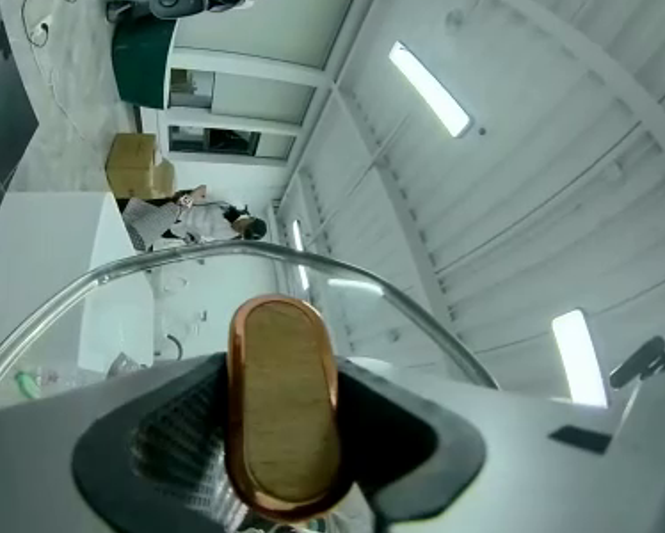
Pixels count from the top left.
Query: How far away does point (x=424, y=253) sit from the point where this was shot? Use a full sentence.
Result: The depth of point (x=424, y=253) is 2.42 metres.
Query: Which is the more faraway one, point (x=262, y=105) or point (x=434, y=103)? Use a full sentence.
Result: As for point (x=262, y=105) and point (x=434, y=103), the farther away is point (x=262, y=105).
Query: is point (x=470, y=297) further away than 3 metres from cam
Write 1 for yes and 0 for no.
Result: 0
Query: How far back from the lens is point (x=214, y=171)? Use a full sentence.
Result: In this image, the depth of point (x=214, y=171) is roughly 4.00 metres.
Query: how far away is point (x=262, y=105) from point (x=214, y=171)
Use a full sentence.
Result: From point (x=214, y=171) to point (x=262, y=105) it is 1.41 metres.
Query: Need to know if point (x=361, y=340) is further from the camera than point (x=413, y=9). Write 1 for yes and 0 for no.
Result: 1
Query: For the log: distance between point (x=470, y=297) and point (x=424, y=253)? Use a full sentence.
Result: A straight line from point (x=470, y=297) to point (x=424, y=253) would be 0.56 metres long.
